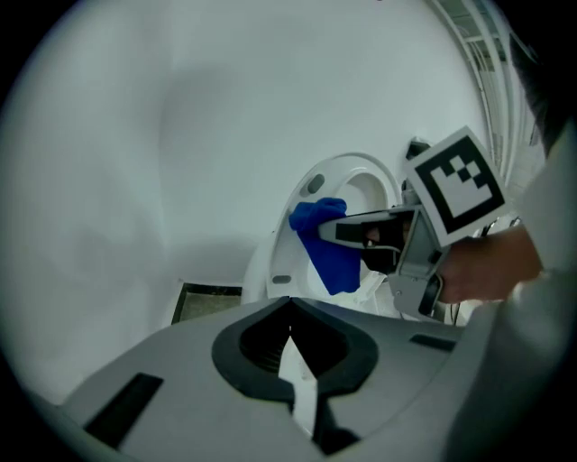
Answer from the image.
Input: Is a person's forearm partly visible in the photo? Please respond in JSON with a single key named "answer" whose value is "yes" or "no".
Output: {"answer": "yes"}
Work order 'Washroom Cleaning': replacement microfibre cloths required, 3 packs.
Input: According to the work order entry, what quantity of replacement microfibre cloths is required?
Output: 3 packs
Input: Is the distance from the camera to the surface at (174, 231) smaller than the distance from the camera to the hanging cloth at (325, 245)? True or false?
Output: false
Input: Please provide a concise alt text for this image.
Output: A hand-held gripper with a square black-and-white marker holds a blue cloth against a raised toilet seat beside a white wall.
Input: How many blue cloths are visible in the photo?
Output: There is one blue cloth visible.
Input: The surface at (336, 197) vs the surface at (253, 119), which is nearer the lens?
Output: the surface at (336, 197)
